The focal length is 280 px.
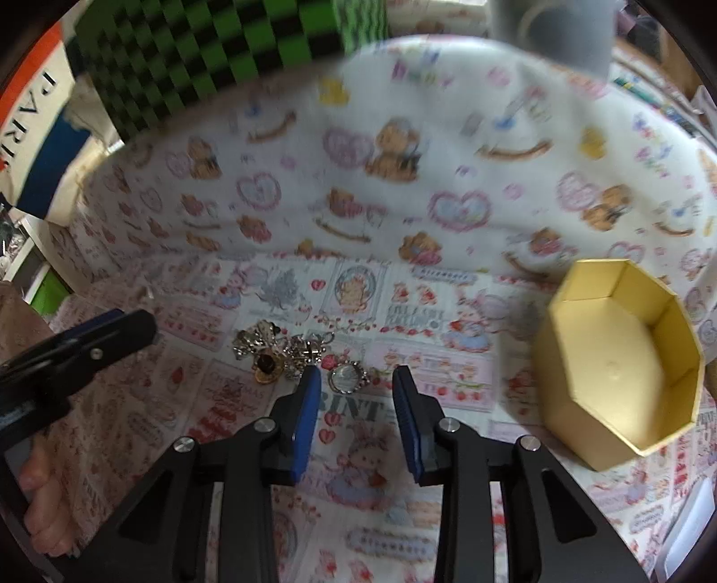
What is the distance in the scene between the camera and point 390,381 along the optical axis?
14.3cm

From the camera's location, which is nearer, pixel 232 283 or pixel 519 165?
pixel 519 165

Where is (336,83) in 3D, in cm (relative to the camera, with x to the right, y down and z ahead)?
(-1.0, -10.4, 9.9)

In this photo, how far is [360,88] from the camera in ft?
0.327

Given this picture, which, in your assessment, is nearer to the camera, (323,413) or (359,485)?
(359,485)

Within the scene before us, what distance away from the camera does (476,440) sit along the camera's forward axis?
0.222 ft

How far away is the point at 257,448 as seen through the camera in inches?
2.61

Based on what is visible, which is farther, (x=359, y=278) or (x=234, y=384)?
(x=359, y=278)

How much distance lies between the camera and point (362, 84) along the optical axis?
0.321 ft

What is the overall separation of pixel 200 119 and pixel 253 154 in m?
0.046

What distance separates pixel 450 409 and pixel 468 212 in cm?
10.9

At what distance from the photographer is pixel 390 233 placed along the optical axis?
0.175 metres

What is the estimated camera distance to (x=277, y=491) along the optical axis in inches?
4.47

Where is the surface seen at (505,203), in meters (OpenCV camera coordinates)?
(0.083, -0.055, 0.130)

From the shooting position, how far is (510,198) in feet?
0.417

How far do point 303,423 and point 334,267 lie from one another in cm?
13.1

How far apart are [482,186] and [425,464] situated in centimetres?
13.4

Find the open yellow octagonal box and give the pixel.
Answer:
(619, 359)
